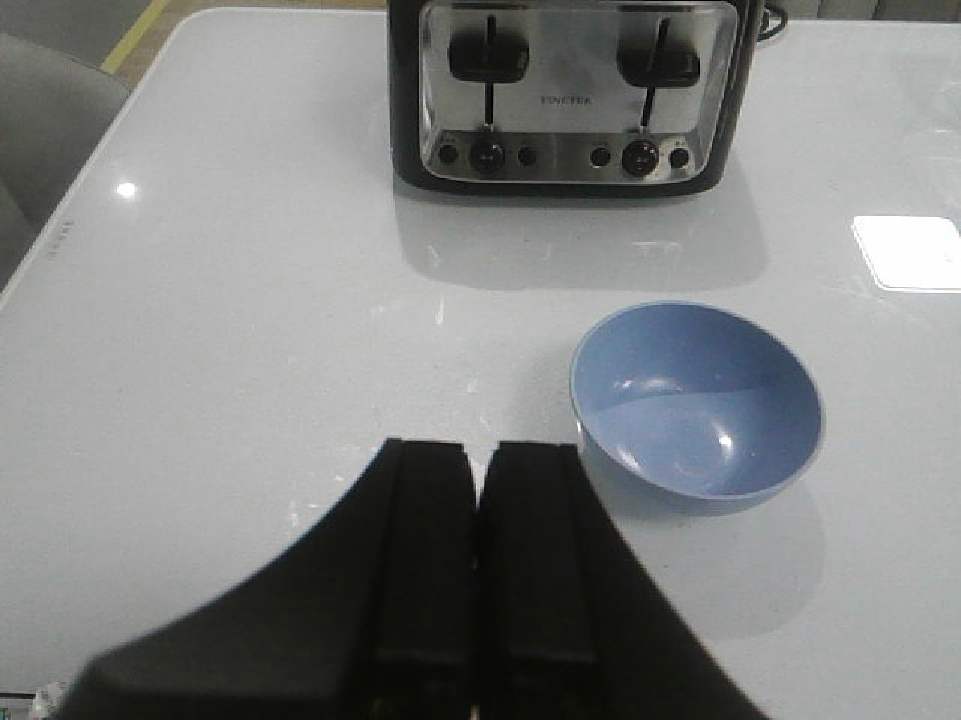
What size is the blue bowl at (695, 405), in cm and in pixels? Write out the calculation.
Actual span ~ 13.2 cm
Opposite edges: (577, 349), (807, 462)
Span in the image = sqrt((807 - 577)**2 + (462 - 349)**2) = 256 px
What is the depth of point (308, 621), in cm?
6.9
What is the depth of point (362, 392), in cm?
46.3
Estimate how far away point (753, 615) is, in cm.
37.0
